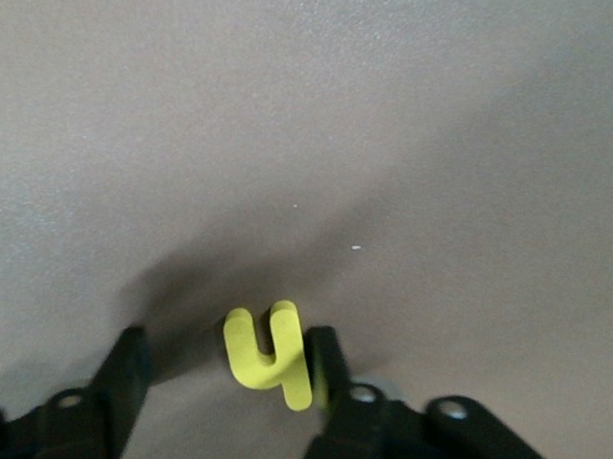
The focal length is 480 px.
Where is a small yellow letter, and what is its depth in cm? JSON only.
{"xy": [261, 372], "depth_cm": 15.1}
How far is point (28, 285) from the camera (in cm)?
15.5
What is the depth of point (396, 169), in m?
0.15
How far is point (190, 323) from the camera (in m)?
0.16
